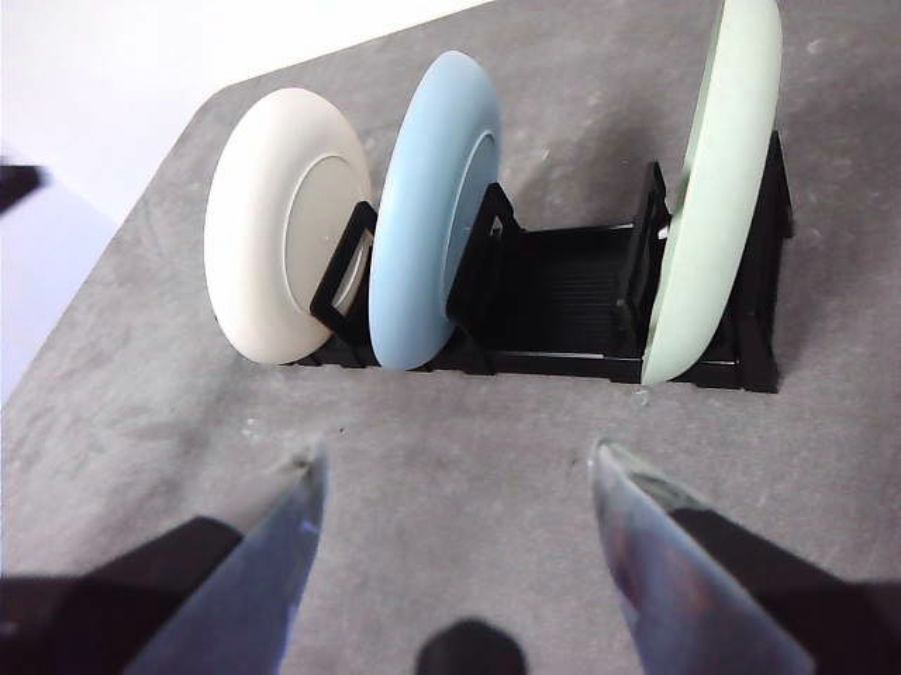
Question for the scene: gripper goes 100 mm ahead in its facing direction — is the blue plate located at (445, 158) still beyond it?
Yes
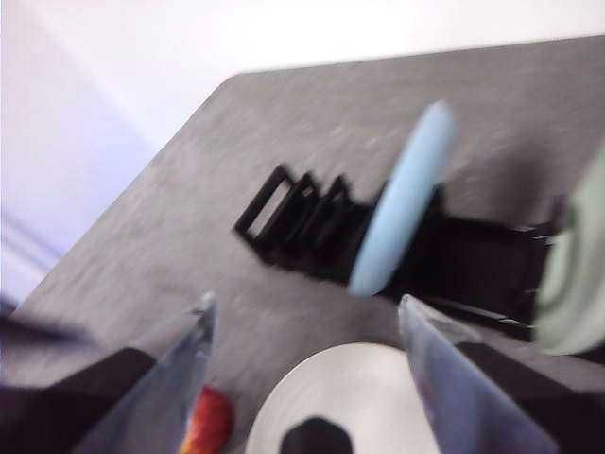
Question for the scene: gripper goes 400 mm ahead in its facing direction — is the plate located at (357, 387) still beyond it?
No
